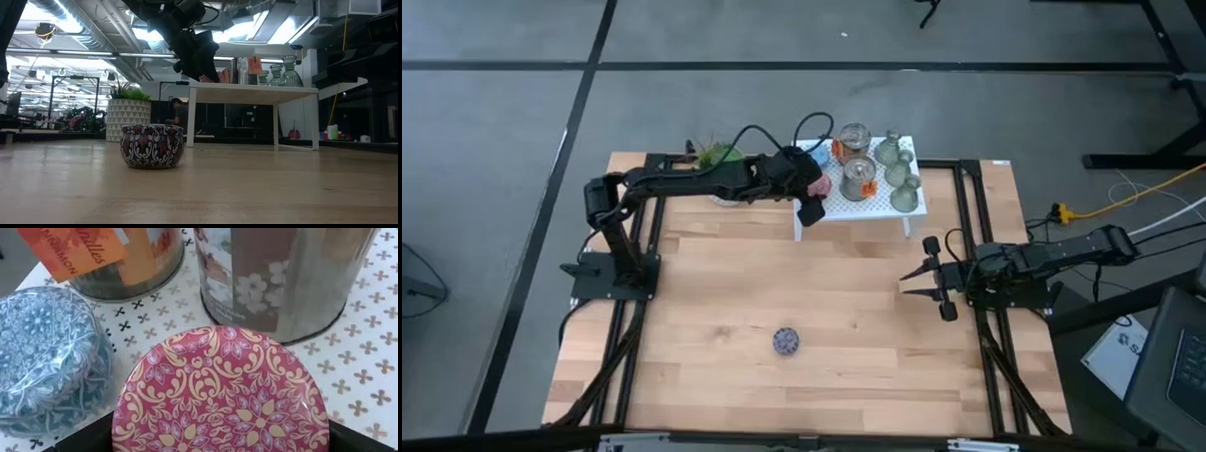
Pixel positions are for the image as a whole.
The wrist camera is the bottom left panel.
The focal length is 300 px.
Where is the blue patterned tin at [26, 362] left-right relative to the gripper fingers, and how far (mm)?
left: 68
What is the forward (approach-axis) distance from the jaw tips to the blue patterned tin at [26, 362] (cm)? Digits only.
0.7
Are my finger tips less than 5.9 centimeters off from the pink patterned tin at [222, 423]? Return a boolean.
True
